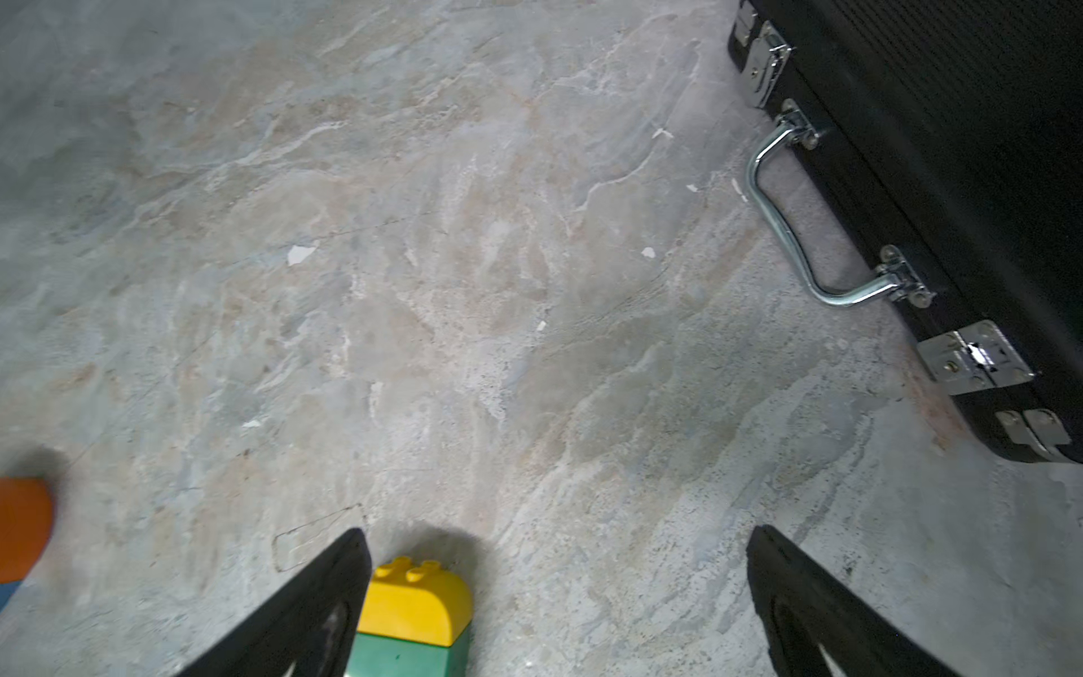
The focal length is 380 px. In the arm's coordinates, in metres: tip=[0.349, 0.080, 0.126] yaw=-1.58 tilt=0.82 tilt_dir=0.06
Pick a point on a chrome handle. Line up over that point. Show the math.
Chrome handle: at (780, 225)
Spot straight below the gripper: (567, 515)
Offset right in the image ≈ 0.136 m
Offset up in the image ≈ 0.160 m
Image right, in the arm's axes = (cos(yaw), sin(yaw)) = (cos(-1.58), sin(-1.58)) = (-0.009, -1.000)
Image up, in the arm's axes = (-sin(yaw), cos(yaw)) = (1.000, -0.009)
Move = offset right × image right + offset up × image up = 0.136 × (-0.009, -1.000) + 0.160 × (1.000, -0.009) = (0.159, -0.137) m
Goal = tip + move = (0.349, 0.080) + (0.159, -0.137) = (0.508, -0.057) m
Distance to move = √(0.159² + (-0.137)²) = 0.210 m
Lined up already (within 0.02 m)? 0.210 ≥ 0.02, so no
